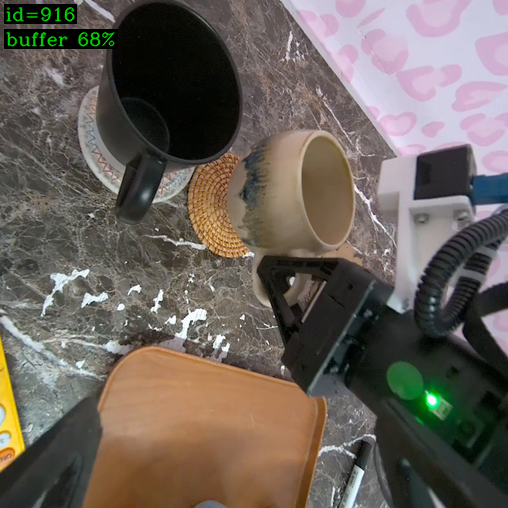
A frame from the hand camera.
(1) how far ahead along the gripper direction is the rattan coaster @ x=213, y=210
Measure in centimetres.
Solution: 23.1
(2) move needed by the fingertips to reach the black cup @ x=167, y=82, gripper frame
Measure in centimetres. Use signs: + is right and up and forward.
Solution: -5.1, 9.6, 20.3
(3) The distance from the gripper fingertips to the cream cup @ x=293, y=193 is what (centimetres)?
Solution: 14.4
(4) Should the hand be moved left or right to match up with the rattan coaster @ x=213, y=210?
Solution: left
